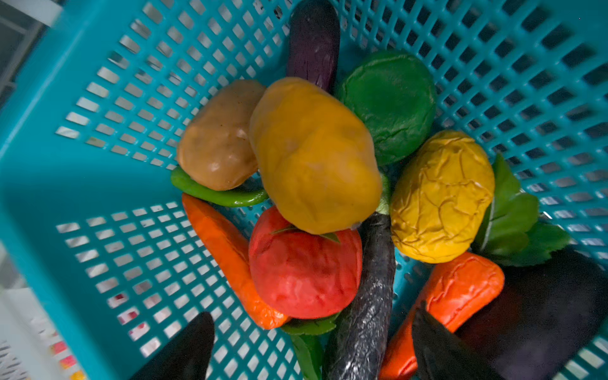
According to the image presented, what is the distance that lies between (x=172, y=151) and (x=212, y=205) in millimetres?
55

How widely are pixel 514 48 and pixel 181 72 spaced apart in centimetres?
18.8

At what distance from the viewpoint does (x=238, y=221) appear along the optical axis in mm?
201

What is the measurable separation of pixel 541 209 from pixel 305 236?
155mm

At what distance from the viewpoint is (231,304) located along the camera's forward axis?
16.9 centimetres

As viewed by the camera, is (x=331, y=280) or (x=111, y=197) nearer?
(x=331, y=280)

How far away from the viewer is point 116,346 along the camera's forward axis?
0.111 meters

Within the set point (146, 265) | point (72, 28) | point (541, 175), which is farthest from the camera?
point (146, 265)

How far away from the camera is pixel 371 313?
14.5 centimetres

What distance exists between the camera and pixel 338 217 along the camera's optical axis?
10.3cm

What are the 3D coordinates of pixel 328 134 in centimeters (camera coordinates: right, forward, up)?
(0.9, 9.4, 2.6)

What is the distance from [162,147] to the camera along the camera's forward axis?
0.175m

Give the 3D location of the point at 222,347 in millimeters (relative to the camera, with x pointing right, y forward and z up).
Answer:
(-58, 145, -95)

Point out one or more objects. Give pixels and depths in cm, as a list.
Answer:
- red tomato [303, 266]: 11.6 cm
- teal basket [82, 185]: 14.7 cm
- dark eggplant [367, 296]: 14.7 cm

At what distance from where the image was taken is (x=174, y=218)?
0.186 meters

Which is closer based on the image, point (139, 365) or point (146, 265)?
point (139, 365)

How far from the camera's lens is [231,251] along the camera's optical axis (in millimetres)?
172
